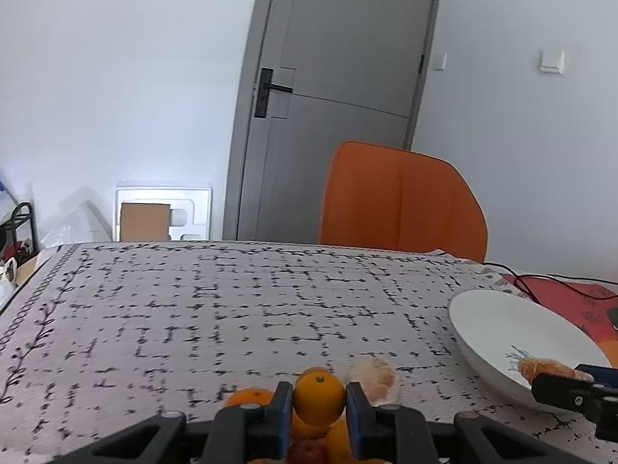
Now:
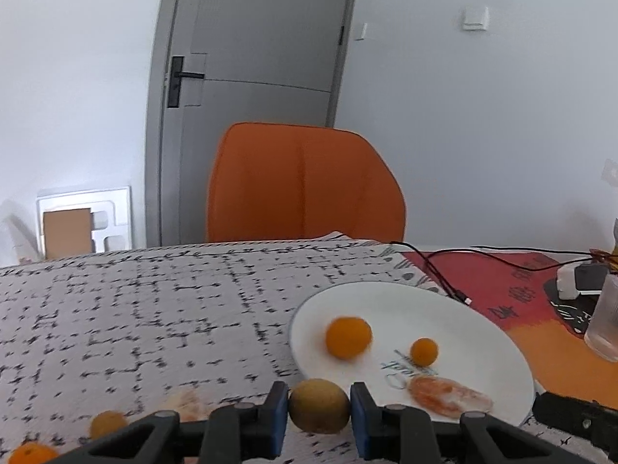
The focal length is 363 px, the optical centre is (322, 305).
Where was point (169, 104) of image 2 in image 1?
[257, 114]
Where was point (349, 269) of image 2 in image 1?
[462, 280]
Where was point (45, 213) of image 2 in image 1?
[124, 204]
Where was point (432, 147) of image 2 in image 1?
[506, 180]
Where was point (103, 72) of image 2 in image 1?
[193, 75]
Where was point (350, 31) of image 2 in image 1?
[429, 61]
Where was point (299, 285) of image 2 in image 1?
[428, 289]
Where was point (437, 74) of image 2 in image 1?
[515, 111]
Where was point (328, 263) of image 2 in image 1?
[444, 274]
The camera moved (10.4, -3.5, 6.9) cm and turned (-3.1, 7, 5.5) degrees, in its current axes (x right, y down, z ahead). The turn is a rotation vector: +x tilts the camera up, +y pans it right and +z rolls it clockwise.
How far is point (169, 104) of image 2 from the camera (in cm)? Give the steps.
Same point in image 1: (257, 114)
Lens distortion: too large to triangulate
Depth by eye ≈ 127.1 cm
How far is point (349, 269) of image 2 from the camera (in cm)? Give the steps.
Same point in image 1: (462, 280)
Lens distortion: too large to triangulate
Depth by eye ≈ 45.5 cm
